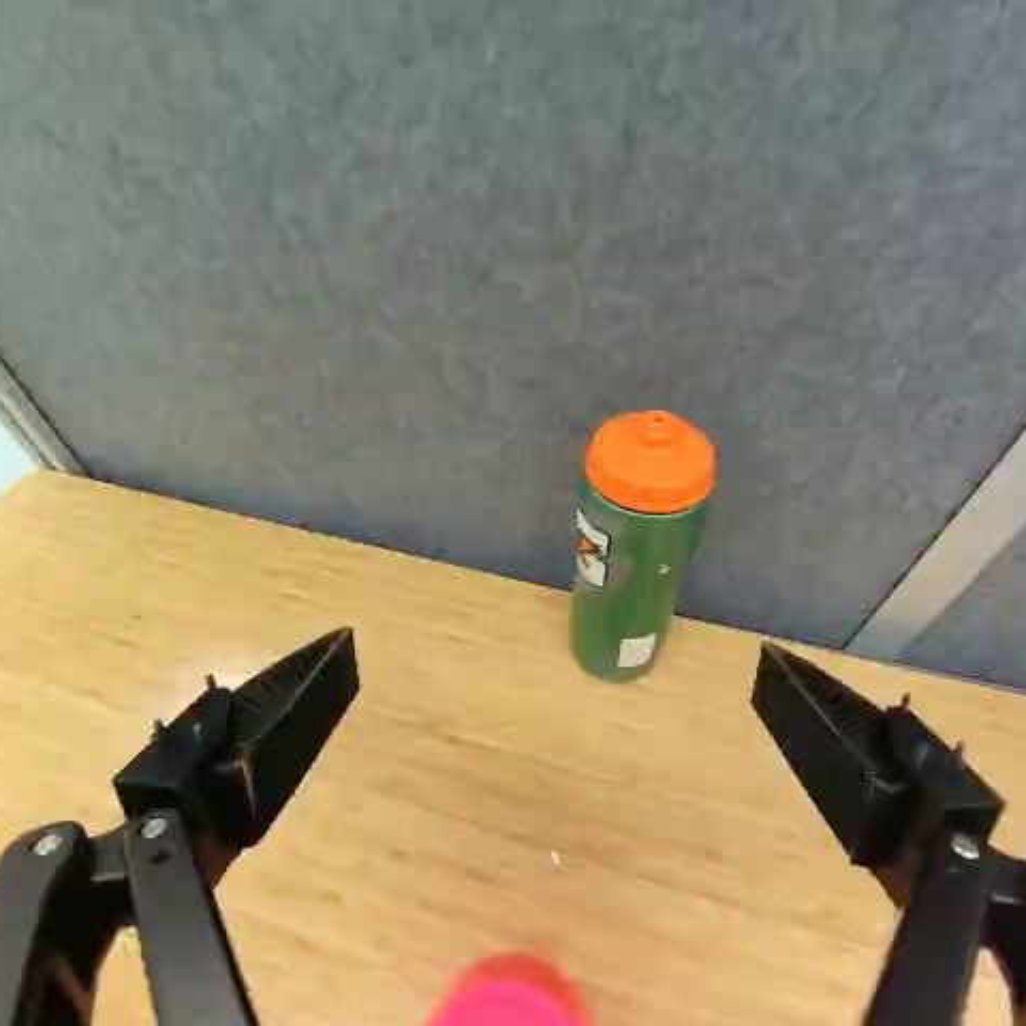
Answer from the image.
(1) How wide is the green bottle from the gripper's point of view? Roughly is fine.
Solution: 67 mm.
(2) Which is more close to camera, the orange lid or the green bottle?
Solution: The orange lid.
(3) Work out how far the green bottle is from the orange lid. Roughly is fine.
Solution: 85 mm.
